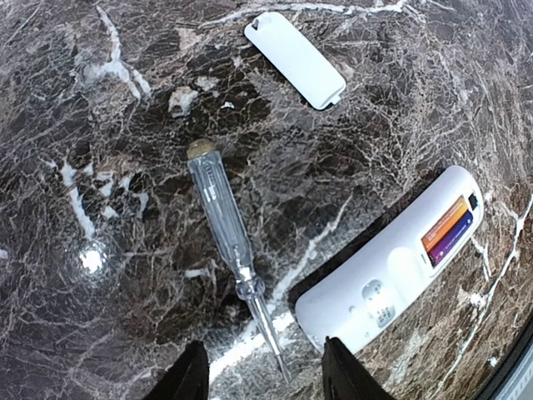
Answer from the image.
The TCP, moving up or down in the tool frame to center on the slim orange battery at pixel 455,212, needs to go 0.025 m up.
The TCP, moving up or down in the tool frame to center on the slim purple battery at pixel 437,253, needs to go 0.006 m up.
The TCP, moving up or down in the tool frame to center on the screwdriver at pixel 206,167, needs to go 0.050 m up.
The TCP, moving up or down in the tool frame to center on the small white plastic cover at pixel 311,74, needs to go 0.091 m up.
